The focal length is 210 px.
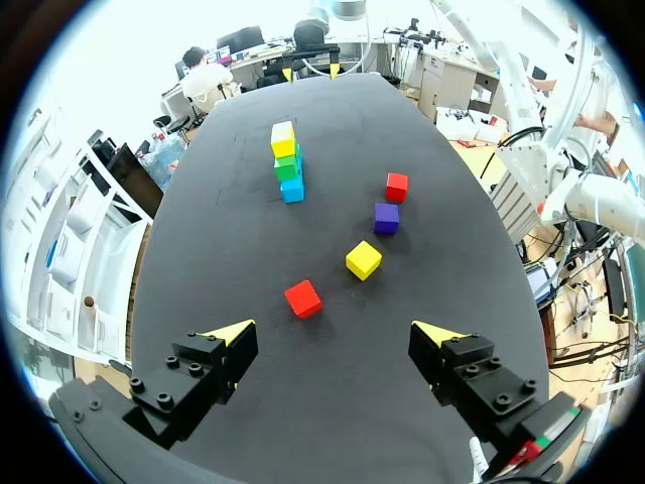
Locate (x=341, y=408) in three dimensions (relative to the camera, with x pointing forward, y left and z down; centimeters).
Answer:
(18.5, -1.0, 18.0)

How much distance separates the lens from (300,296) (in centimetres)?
22.4

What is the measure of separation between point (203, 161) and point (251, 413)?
1.711ft

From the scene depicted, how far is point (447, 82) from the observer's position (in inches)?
50.96

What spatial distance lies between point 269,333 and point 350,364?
102 millimetres

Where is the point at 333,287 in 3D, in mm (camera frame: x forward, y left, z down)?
(257, -1, 50)

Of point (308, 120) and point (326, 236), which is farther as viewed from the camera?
point (308, 120)

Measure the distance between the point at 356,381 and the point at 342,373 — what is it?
0.019 metres

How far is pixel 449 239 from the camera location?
276mm

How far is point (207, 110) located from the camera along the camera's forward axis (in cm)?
153.1

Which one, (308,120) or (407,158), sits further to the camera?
(308,120)

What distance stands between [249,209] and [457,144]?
2019mm

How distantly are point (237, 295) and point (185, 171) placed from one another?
37.9cm

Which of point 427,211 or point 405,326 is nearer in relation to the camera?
point 405,326

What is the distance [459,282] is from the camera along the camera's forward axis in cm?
24.4

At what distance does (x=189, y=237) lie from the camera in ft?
1.023

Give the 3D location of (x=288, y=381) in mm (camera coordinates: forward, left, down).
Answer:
(204, 50, 154)

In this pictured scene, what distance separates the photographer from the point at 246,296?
0.257 metres

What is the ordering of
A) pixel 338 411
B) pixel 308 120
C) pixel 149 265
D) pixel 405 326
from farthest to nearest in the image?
pixel 308 120
pixel 149 265
pixel 405 326
pixel 338 411

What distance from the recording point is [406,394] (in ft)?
0.611

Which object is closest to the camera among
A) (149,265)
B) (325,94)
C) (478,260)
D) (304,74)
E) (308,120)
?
(478,260)

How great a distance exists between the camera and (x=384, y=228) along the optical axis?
0.275 m

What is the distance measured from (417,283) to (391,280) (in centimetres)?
3.5
